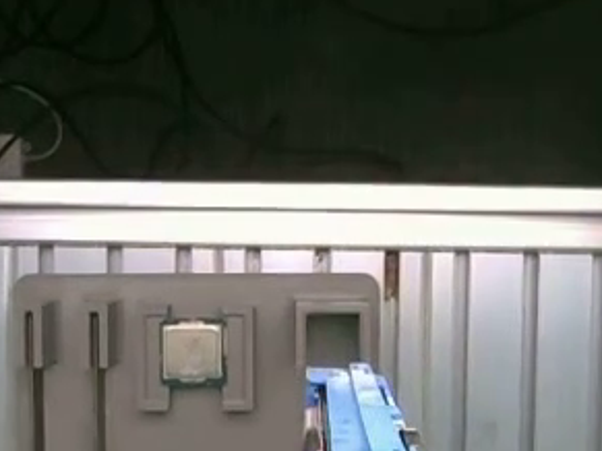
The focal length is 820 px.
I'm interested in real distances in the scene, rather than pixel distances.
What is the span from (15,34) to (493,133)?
0.780m

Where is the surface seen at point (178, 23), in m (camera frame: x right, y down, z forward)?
(-0.194, -0.320, 1.307)

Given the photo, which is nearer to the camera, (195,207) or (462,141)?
(195,207)

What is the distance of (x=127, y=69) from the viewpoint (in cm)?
130.9

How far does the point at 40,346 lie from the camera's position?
0.441m

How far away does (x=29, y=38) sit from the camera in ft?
4.308

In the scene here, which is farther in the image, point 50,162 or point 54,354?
point 50,162

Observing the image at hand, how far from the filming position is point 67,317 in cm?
45.7

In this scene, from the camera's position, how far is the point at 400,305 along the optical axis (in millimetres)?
472

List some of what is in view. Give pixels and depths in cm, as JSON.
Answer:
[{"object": "disk", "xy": [360, 437], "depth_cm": 17.8}]

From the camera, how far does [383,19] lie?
130.3 cm

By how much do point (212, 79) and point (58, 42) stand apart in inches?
9.99

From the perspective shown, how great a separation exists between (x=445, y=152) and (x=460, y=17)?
213 mm

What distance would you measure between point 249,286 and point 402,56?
0.913 m

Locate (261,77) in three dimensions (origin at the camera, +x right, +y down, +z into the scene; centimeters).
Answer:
(-6.3, -23.4, 130.5)

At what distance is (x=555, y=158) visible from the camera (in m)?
1.307

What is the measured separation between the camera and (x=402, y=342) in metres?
0.471
